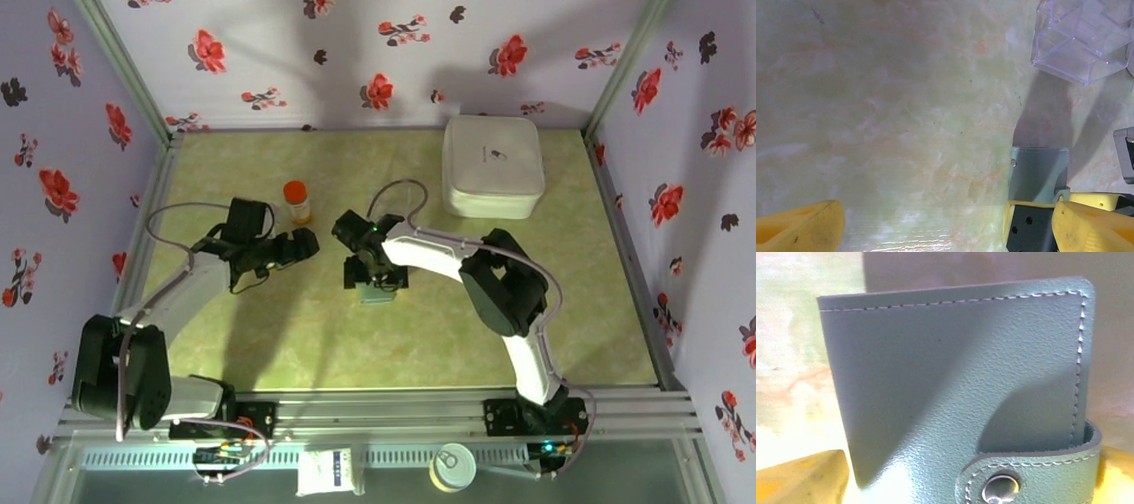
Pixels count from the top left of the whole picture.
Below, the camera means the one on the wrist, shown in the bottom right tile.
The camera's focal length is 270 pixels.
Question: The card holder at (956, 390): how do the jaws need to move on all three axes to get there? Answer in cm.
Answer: left: 0.2, up: 3.4 and back: 0.9

